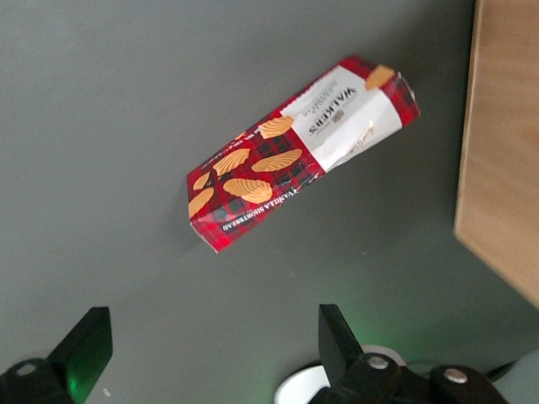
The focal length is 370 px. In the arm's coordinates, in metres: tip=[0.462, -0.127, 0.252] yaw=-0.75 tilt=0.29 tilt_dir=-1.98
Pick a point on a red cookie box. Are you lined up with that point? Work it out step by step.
Red cookie box: at (302, 152)
Where the gripper would land: (202, 142)
Offset right in the picture ≈ 0.083 m
Offset up in the picture ≈ 0.015 m (measured parallel to the ground, though from here the point appears below the landing spot)
Picture right, in the arm's axes = (cos(yaw), sin(yaw)) = (cos(-0.75), sin(-0.75)) = (0.732, -0.682)
Picture up, in the arm's axes = (-sin(yaw), cos(yaw)) = (0.682, 0.732)
Move = offset right * picture right + offset up * picture up = 0.083 * (0.732, -0.682) + 0.015 * (0.682, 0.732) = (0.071, -0.046) m
Goal = tip + move = (0.462, -0.127) + (0.071, -0.046) = (0.533, -0.173) m
Distance to move = sqrt(0.071^2 + (-0.046)^2) = 0.085 m
Lined up (within 0.02 m)? 0.085 >= 0.02, so no
